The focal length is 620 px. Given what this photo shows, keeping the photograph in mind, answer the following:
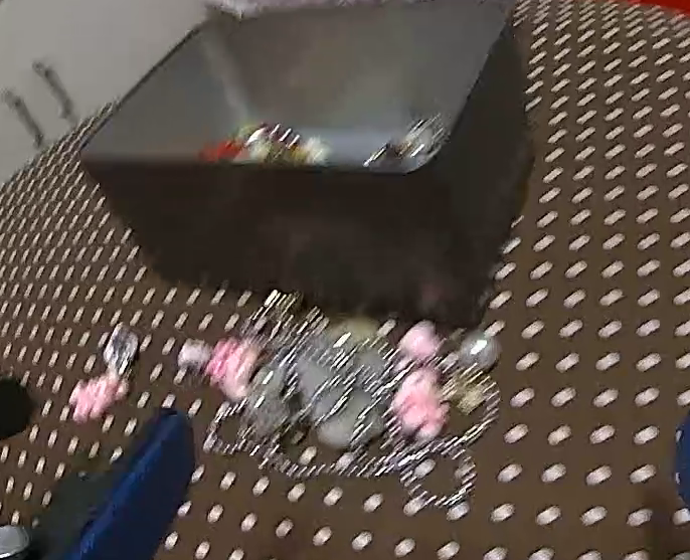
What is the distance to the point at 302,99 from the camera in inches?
10.56

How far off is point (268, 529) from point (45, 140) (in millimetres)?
844

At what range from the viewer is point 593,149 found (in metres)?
0.23

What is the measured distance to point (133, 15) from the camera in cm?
93.5

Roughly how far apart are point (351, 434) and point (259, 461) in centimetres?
3.3

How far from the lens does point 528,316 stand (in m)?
0.19

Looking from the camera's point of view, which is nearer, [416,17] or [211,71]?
[416,17]

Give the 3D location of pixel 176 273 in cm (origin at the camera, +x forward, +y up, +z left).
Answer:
(24.5, 0.2, 6.8)

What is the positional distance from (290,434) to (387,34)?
0.489 ft

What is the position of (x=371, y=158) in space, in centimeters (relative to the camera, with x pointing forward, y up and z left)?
(25.5, 5.0, -1.1)

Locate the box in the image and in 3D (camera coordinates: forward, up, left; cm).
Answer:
(325,212), at (17.3, 1.9, 0.6)

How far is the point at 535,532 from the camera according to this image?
0.471 ft

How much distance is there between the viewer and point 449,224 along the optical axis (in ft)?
0.53

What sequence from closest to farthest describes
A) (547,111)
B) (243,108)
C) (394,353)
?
1. (394,353)
2. (547,111)
3. (243,108)

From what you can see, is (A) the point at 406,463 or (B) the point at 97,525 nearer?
(B) the point at 97,525

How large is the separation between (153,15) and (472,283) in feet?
3.23

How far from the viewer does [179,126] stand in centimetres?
25.4

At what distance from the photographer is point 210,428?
0.20m
